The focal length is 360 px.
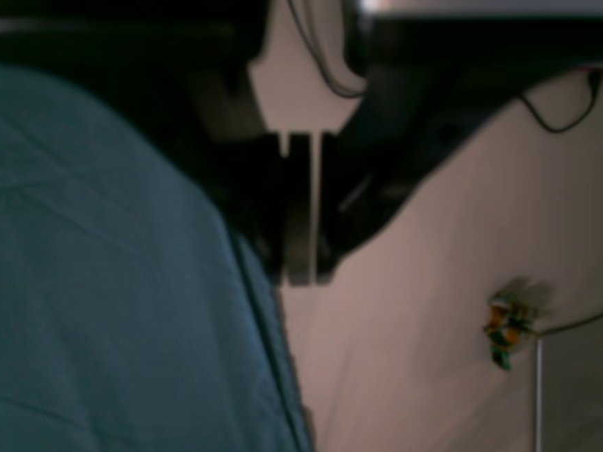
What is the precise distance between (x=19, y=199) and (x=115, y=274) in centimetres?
8.4

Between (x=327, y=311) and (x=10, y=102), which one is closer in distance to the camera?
(x=10, y=102)

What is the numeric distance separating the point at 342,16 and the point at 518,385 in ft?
1.451

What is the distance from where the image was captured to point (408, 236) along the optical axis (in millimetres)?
376

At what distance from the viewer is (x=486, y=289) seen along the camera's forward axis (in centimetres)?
40.8

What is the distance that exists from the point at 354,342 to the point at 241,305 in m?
0.126

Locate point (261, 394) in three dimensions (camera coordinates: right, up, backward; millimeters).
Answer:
(-38, -159, -339)

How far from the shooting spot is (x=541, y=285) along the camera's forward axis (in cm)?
42.7

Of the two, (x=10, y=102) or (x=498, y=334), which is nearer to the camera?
(x=10, y=102)

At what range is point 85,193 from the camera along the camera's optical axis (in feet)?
0.944

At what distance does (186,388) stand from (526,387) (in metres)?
0.378

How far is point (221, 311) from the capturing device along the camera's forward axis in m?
0.324

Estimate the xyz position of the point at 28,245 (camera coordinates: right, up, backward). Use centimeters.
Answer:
(-20.2, -1.4, -27.9)

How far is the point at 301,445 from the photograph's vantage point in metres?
0.353

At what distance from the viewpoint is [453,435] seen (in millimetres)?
409

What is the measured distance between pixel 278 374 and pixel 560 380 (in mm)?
337

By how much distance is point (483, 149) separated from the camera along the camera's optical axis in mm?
396

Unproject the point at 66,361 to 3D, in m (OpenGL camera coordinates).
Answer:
(-0.182, -0.105, -0.291)

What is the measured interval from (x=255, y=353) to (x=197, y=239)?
0.393 feet

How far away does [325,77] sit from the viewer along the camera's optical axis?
1.111 feet
